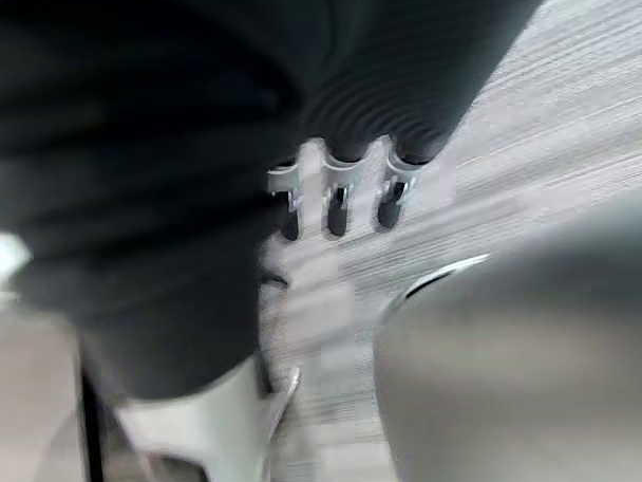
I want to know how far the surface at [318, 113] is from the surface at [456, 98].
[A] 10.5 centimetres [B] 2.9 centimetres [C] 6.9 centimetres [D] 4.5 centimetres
[B] 2.9 centimetres
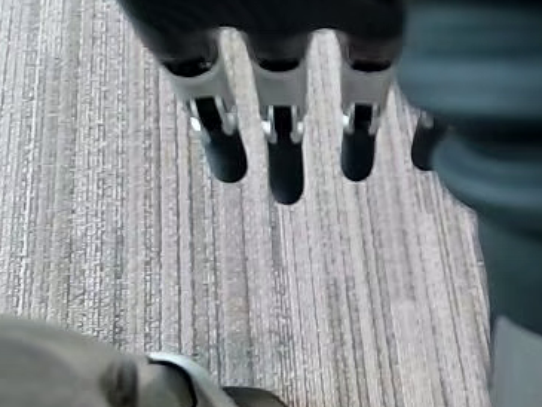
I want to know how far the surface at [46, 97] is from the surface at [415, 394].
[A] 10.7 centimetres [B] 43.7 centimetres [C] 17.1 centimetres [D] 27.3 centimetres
[B] 43.7 centimetres
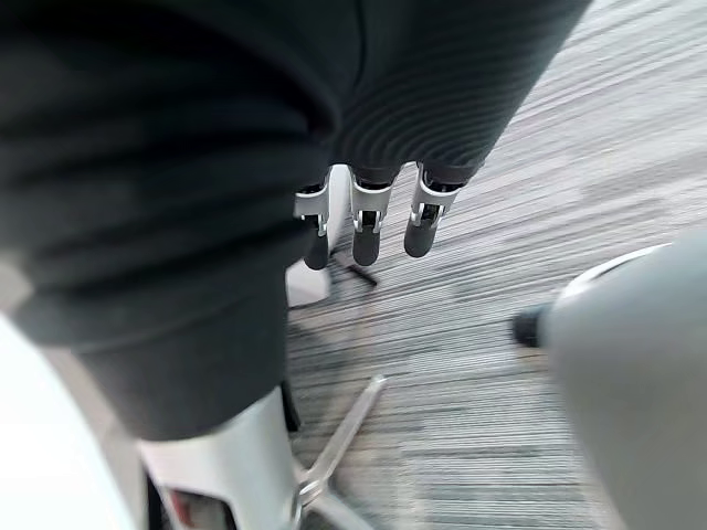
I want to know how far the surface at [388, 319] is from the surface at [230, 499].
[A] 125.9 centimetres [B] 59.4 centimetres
[B] 59.4 centimetres
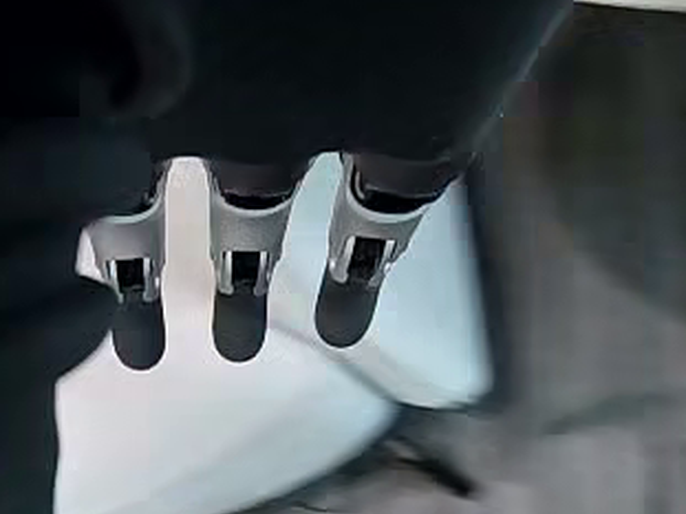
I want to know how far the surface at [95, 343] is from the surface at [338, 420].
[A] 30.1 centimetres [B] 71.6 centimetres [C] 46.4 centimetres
[C] 46.4 centimetres
